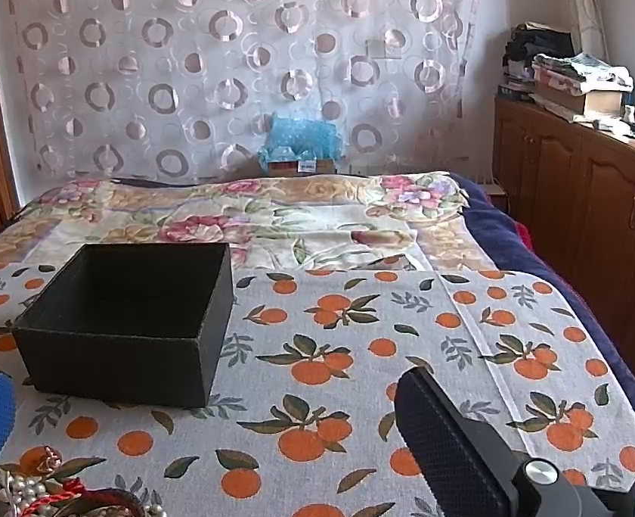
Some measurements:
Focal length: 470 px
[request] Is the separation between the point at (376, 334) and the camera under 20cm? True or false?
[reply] false
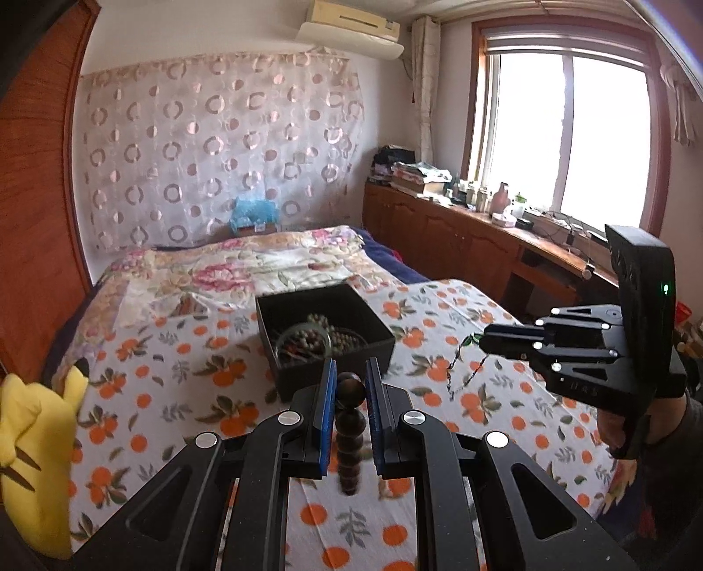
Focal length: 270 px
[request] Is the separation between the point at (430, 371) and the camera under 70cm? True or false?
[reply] true
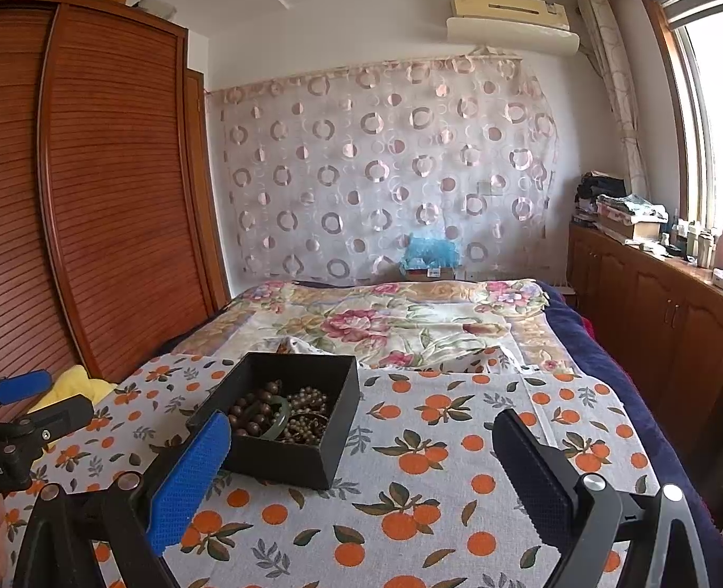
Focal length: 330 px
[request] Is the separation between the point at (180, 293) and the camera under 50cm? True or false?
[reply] false
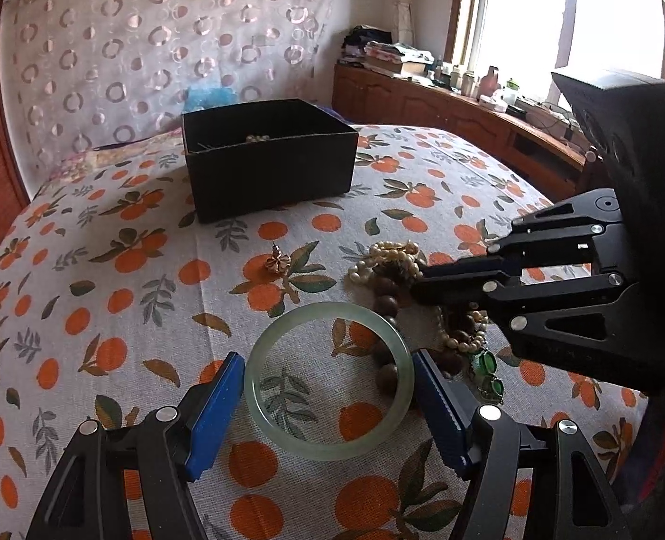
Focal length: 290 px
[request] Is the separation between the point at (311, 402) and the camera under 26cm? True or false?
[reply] true
